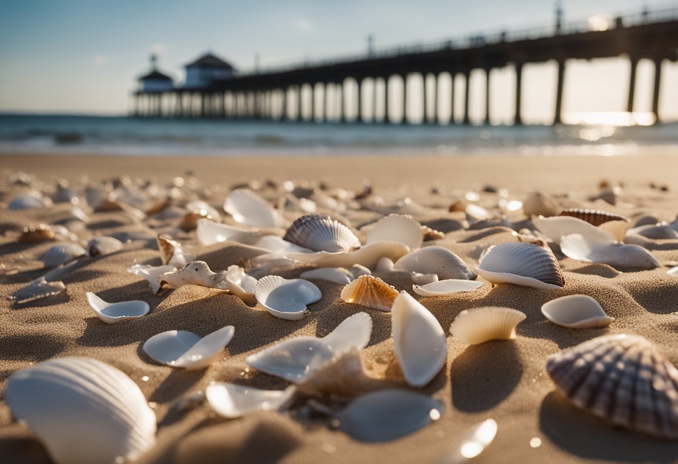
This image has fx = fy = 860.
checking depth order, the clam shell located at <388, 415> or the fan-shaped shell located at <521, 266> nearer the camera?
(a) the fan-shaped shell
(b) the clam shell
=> b
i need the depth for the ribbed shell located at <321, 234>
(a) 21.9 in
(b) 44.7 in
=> a
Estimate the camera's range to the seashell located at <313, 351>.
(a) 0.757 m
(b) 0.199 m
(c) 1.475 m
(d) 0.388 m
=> d
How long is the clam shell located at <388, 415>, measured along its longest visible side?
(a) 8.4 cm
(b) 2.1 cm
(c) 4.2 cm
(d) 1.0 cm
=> c
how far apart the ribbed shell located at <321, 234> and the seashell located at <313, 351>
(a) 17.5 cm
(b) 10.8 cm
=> a
